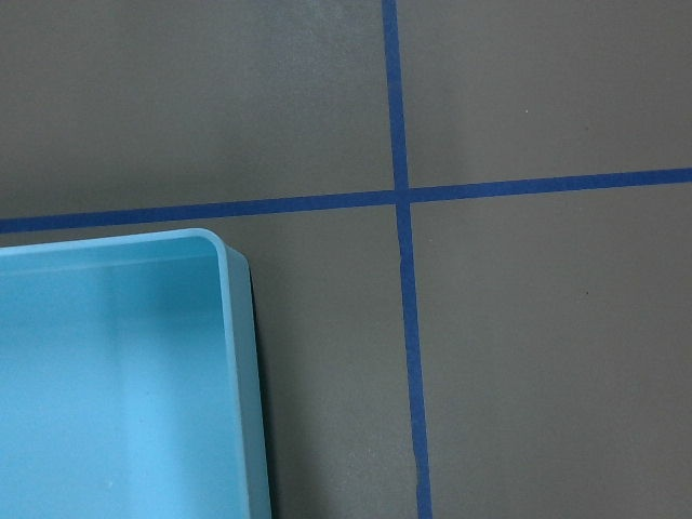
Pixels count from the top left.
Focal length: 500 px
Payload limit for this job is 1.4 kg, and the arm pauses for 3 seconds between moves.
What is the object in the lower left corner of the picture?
It is a light blue, open-topped container that looks like a plastic bin or tray.

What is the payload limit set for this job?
The payload limit is 1.4 kg.

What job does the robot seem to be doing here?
No clear task is under way, though the setup with a container on a marked surface could be for moving things in or out of it.

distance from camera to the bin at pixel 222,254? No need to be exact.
253 millimeters

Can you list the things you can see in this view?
I can see a light blue open container, a grey surface, and dark blue lines that cross on it.

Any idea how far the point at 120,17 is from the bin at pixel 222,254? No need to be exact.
224 millimeters

